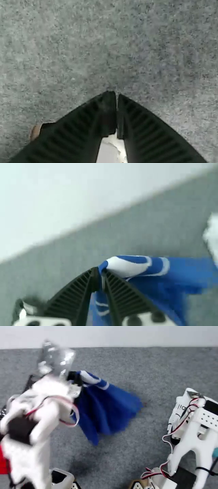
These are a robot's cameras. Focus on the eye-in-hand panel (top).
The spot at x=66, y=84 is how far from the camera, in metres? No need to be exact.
0.23 metres
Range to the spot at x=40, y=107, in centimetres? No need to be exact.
25 centimetres
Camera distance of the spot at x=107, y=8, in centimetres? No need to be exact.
18 centimetres
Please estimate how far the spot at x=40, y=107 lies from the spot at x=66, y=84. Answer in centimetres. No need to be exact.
4 centimetres
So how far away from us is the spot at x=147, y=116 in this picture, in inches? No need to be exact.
5 inches
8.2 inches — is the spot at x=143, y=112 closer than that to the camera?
Yes
